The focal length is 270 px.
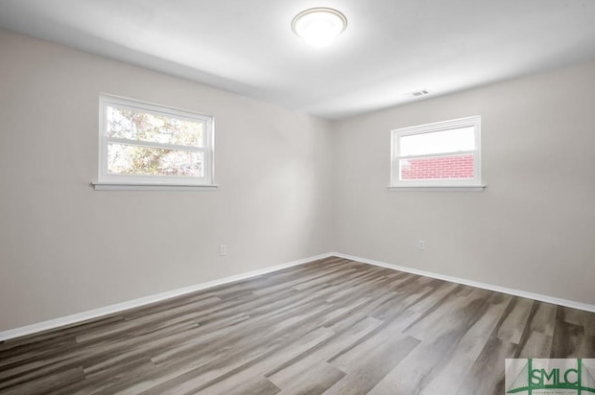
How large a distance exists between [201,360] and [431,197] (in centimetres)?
332

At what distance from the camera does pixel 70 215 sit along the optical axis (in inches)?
93.8

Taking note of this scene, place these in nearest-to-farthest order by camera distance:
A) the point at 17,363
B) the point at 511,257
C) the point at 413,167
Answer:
the point at 17,363 → the point at 511,257 → the point at 413,167

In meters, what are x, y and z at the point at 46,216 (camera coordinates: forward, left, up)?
(2.27, 2.14, -0.16)

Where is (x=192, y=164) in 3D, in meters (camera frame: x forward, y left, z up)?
(3.23, 1.28, 0.40)

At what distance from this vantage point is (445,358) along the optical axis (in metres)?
1.88

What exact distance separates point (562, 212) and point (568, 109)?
3.44 feet

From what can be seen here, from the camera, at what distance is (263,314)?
254 cm

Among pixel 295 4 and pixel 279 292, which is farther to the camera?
pixel 279 292

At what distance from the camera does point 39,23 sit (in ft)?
6.66

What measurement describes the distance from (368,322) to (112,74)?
3366 mm

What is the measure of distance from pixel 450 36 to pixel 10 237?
12.8 feet

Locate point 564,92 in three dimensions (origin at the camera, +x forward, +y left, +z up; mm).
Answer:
(2738, -2732, 1076)

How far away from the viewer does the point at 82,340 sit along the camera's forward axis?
6.81 feet

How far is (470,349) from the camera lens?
1977 millimetres

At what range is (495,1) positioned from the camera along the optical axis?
180 cm

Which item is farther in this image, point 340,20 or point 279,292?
point 279,292

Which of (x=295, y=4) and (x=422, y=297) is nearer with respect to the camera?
(x=295, y=4)

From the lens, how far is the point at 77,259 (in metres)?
2.41

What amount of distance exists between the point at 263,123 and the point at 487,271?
137 inches

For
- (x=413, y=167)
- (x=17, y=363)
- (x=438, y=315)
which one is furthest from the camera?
(x=413, y=167)

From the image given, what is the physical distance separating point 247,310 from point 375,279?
1.79 m

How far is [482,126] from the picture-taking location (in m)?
3.27
